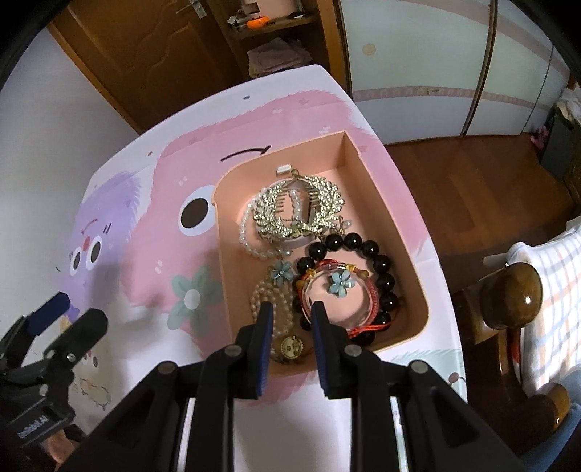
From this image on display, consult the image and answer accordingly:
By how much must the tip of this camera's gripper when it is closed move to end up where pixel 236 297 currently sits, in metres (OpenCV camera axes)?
(-0.043, 0.000, 0.034)

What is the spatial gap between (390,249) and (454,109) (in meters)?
1.225

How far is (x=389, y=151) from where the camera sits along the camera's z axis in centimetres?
100.2

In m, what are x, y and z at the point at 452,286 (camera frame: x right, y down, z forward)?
(0.651, 0.148, 0.719)

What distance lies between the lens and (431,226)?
2.714ft

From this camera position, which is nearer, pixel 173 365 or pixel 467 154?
pixel 173 365

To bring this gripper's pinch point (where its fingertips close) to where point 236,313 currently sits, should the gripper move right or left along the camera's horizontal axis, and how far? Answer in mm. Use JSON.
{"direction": "left", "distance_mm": 41}

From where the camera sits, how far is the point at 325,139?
0.185m

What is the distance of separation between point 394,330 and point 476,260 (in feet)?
3.068

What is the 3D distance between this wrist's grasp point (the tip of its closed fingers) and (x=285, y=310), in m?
0.049

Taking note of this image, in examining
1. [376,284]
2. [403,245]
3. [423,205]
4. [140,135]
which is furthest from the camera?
[140,135]

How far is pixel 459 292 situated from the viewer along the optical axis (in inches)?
13.76

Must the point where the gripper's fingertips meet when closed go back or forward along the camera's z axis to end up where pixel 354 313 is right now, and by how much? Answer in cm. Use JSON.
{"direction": "forward", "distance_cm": 3.7}

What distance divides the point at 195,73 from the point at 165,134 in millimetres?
1087

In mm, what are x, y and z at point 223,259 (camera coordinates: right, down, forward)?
(-51, 7, 161)

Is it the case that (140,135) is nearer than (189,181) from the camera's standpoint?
No

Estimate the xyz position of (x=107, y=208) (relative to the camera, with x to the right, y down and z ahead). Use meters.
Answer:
(-0.364, -0.081, 0.322)

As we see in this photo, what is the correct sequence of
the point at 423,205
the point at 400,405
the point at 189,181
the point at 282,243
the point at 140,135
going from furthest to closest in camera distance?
the point at 140,135
the point at 423,205
the point at 189,181
the point at 282,243
the point at 400,405

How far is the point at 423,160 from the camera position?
3.099 ft

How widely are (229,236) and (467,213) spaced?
109.0 centimetres

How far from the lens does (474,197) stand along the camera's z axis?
0.815 meters

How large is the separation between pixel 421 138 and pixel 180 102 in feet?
4.960

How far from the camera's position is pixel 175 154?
310mm

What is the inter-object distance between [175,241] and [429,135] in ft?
4.309

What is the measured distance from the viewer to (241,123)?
29.6 cm

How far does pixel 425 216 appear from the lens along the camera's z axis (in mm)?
847
